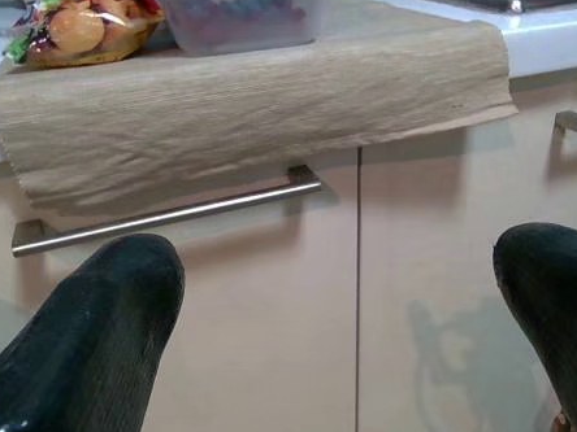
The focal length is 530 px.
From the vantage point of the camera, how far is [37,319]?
6.9cm

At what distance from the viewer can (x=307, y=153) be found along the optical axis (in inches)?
14.30

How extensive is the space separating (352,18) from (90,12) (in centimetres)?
20.6

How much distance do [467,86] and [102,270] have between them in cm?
34.3

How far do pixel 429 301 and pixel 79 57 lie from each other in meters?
0.375

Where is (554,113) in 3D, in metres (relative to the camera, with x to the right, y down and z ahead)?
(0.230, -0.089, 0.447)

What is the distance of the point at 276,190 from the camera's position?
0.370 meters

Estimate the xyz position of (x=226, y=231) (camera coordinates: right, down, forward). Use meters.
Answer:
(-0.047, 0.011, 0.403)

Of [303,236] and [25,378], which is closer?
[25,378]

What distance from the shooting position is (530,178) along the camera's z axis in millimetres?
476

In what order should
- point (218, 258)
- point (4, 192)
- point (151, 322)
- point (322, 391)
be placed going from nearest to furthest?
point (151, 322) < point (4, 192) < point (218, 258) < point (322, 391)

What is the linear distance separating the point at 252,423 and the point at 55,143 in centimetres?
34.2

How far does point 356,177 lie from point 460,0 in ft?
0.722

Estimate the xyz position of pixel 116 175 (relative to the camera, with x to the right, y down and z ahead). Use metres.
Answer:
(-0.105, -0.025, 0.324)

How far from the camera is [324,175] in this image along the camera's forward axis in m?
0.409

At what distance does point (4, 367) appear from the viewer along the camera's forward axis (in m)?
0.061

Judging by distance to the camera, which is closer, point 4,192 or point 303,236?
point 4,192

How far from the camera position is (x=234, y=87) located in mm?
324

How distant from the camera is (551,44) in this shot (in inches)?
15.65

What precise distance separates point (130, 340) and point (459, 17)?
1.452 feet

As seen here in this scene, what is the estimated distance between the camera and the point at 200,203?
1.176 ft

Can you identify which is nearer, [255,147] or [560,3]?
[255,147]

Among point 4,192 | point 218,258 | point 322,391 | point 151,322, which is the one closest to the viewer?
point 151,322
